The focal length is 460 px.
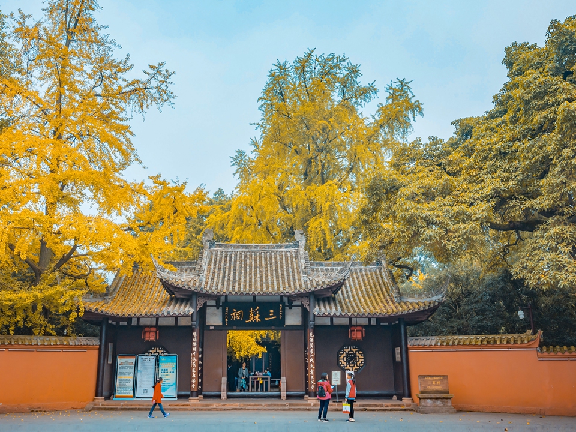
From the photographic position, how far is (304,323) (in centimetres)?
1280

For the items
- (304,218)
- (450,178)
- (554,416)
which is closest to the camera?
(554,416)

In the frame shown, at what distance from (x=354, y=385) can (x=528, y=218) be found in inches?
261

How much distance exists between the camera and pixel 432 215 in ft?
37.3

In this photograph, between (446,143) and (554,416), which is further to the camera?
(446,143)

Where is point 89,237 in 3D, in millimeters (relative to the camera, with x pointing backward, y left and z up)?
(-10649, 4609, -495)

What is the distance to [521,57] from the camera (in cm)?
1256

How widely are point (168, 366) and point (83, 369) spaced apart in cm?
214

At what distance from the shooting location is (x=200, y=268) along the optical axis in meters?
12.9

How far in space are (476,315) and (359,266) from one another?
419 cm

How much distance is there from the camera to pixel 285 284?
41.4 feet

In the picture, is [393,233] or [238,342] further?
[238,342]

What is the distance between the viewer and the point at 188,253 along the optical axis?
2014 cm

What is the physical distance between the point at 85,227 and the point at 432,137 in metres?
10.3

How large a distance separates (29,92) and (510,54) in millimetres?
13436

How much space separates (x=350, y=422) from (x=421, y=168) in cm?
741

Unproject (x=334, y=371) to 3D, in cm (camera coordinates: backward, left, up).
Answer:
(-1248, -126, -421)

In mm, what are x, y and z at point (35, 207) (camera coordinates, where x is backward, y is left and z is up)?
(-11356, 6262, 201)

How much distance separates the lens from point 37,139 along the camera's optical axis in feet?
36.9

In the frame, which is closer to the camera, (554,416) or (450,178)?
(554,416)

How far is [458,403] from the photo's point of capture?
446 inches

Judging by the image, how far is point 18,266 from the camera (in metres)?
12.6

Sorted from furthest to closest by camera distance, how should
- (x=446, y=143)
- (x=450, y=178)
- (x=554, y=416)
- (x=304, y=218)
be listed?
(x=304, y=218) → (x=446, y=143) → (x=450, y=178) → (x=554, y=416)
